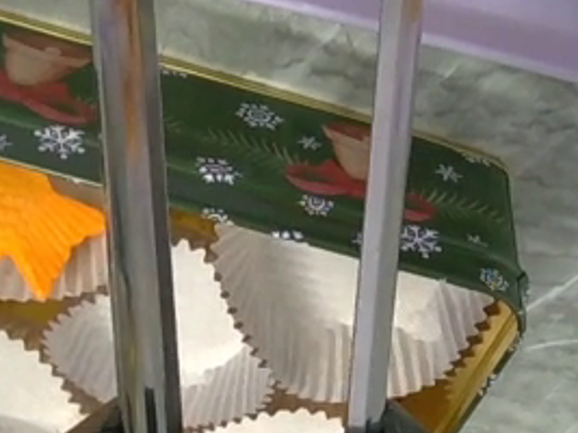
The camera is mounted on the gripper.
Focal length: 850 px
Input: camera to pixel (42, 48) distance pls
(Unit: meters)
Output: That's 0.212 meters.
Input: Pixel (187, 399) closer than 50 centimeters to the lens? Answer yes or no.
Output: Yes
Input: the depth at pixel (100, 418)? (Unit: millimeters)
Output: Approximately 130 millimeters.
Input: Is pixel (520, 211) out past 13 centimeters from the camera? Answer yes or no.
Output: Yes
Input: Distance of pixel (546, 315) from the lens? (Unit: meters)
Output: Pixel (546, 315) sits about 0.262 meters away.
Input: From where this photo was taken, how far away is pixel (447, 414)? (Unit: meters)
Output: Estimated at 0.226 meters.
